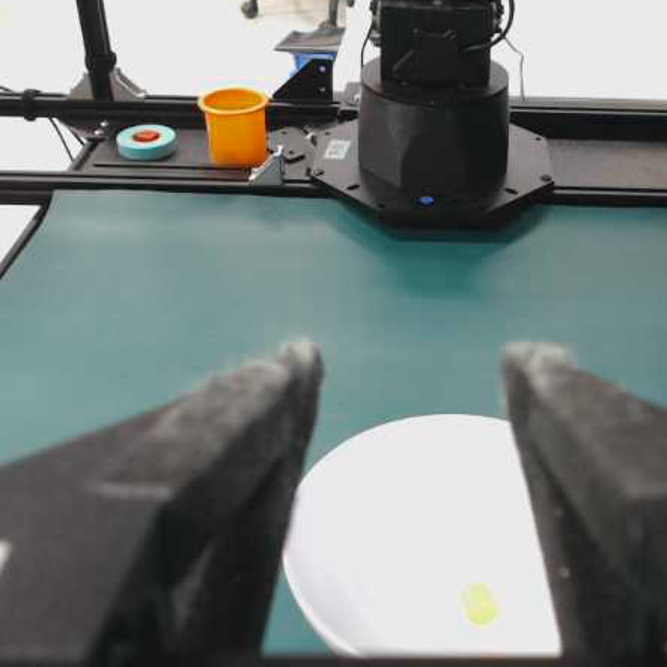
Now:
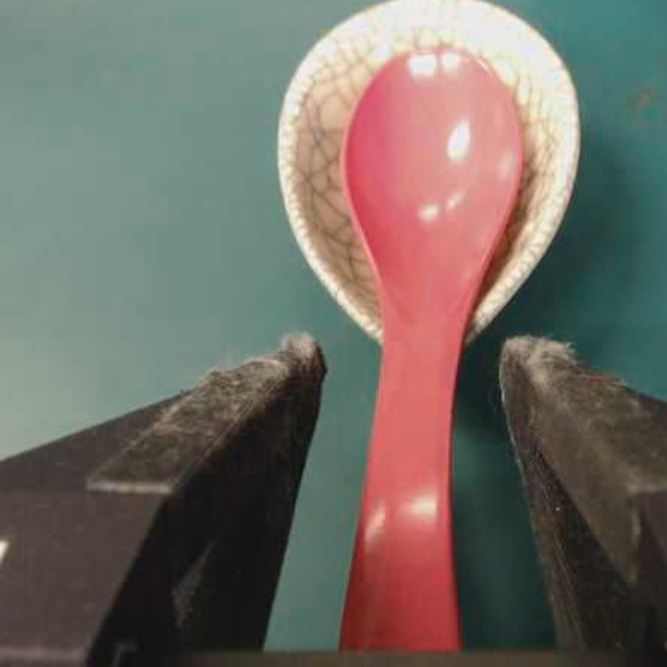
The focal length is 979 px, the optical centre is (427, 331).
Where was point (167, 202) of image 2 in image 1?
out of view
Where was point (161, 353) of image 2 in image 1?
out of view
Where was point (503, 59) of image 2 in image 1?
out of view
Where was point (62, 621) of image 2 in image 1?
on the gripper
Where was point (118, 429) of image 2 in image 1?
on the gripper
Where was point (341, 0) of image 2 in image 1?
out of view
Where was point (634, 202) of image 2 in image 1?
out of view
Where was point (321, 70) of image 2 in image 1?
out of view
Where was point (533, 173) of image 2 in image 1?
out of view
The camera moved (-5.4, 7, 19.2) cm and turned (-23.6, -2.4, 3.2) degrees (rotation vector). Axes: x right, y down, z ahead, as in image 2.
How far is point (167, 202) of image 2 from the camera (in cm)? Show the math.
Same point in image 1: out of view, so can't triangulate
Depth: about 23.7 cm
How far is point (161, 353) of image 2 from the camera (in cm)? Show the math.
Same point in image 1: out of view, so can't triangulate
Depth: about 21.6 cm
